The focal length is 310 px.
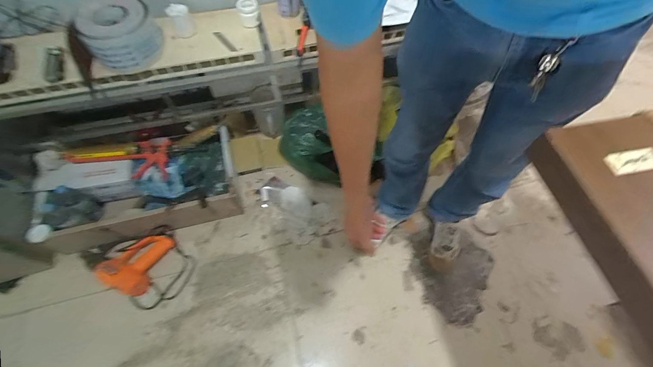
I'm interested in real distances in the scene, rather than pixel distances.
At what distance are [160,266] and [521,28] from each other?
117.3 cm

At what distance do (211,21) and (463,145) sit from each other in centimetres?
101.5

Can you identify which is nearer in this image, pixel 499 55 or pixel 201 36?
pixel 499 55

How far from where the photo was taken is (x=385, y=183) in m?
0.979

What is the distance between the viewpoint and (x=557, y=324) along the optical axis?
3.252ft

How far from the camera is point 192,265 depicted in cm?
103.2

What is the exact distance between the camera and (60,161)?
3.469 ft

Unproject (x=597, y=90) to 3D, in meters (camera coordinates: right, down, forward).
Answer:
(0.438, -0.150, 0.500)

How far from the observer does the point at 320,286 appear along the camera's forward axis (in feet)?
3.431

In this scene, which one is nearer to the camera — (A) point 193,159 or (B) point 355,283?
(B) point 355,283

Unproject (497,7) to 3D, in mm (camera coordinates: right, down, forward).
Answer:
(257, -264, 464)

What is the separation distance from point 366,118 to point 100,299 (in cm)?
107.0

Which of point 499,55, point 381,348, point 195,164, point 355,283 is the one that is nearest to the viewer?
point 499,55

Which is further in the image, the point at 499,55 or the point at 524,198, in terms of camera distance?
the point at 524,198

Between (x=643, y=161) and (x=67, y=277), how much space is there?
56.18 inches

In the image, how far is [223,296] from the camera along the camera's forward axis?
101.5cm

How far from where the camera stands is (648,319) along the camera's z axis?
243mm

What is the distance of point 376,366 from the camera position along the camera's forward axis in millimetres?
933

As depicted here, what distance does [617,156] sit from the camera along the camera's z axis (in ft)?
0.975

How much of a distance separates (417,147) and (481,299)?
616 millimetres

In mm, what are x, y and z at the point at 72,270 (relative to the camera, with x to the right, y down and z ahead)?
(-858, 292, 1044)

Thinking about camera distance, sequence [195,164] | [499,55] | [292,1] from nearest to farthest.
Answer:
1. [499,55]
2. [292,1]
3. [195,164]

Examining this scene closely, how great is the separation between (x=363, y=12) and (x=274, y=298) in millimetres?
919
